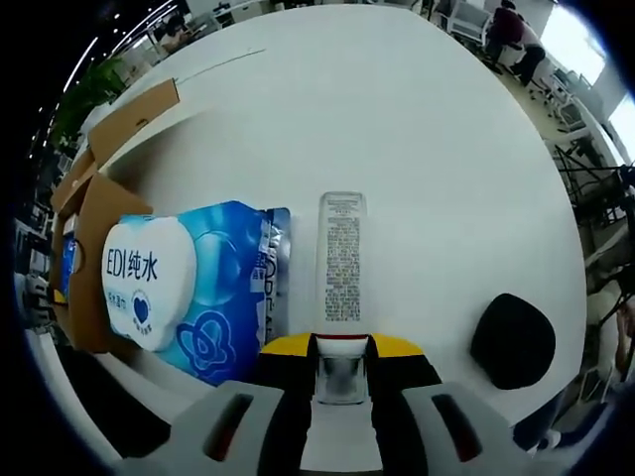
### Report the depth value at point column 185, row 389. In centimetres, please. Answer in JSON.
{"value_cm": 13.8}

